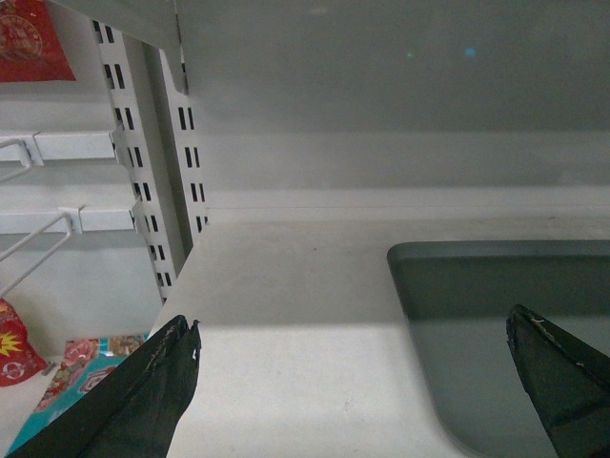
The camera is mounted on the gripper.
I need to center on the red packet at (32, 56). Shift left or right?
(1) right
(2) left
2
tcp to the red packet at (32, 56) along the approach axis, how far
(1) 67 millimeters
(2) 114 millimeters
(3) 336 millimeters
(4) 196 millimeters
3
